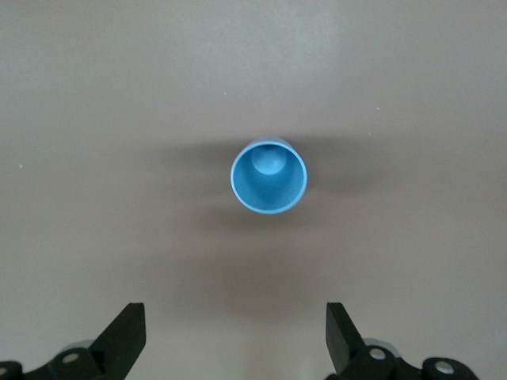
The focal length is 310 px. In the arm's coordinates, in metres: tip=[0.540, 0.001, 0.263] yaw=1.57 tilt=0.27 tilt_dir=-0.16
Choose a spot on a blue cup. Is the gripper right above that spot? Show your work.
Blue cup: pixel (268, 170)
Going straight down, the gripper lands at: (256, 170)
Error right in the image ≈ 0.016 m
Error up in the image ≈ -0.001 m
Image right, in the arm's axes = (cos(yaw), sin(yaw)) = (cos(1.57), sin(1.57)) = (0.001, 1.000)
Image up, in the arm's axes = (-sin(yaw), cos(yaw)) = (-1.000, 0.001)
Move = error right * image right + error up * image up = 0.016 * (0.001, 1.000) + (-0.001) * (-1.000, 0.001) = (0.001, 0.016) m
New position = tip + move = (0.540, 0.001) + (0.001, 0.016) = (0.541, 0.017) m
Distance to move = sqrt(0.001^2 + 0.016^2) = 0.016 m
Lined up (within 0.02 m)? 0.016 < 0.02, so yes
